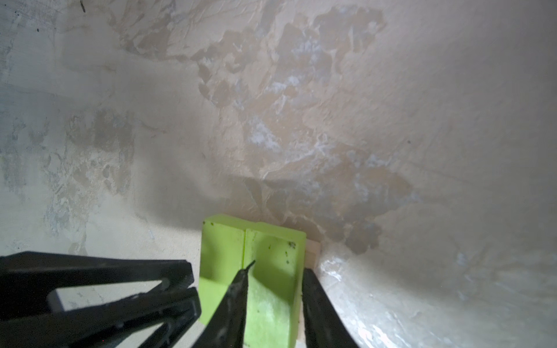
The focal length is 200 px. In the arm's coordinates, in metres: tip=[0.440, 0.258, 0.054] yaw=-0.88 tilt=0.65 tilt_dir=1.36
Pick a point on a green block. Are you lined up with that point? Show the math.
Green block: pixel (236, 241)
Spot straight below the gripper: (275, 280)
Gap right in the image ≈ -0.023 m
Gap up in the image ≈ 0.015 m
Image right, in the arm's axes = (cos(yaw), sin(yaw)) = (cos(-0.88), sin(-0.88)) = (0.637, -0.771)
Image up, in the arm's axes = (-sin(yaw), cos(yaw)) = (0.771, 0.637)
Move = gap right * image right + gap up * image up = -0.023 * (0.637, -0.771) + 0.015 * (0.771, 0.637) = (-0.003, 0.027) m
Goal = tip + move = (0.440, 0.258) + (-0.003, 0.027) = (0.437, 0.285) m
Distance to move = sqrt((-0.003)^2 + 0.027^2) = 0.027 m
Lined up (within 0.02 m)? 0.027 >= 0.02, so no
